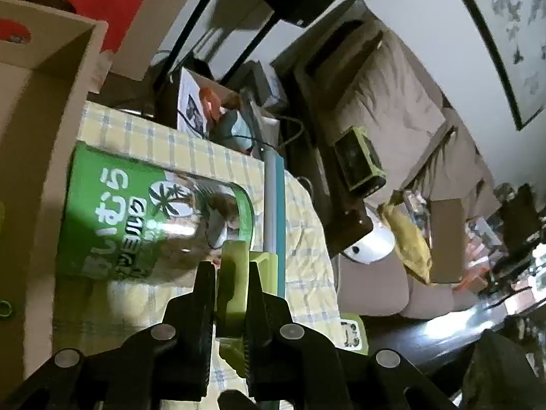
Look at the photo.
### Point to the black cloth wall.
I don't see any black cloth wall in this image.

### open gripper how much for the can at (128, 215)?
Approximately 8.4 centimetres

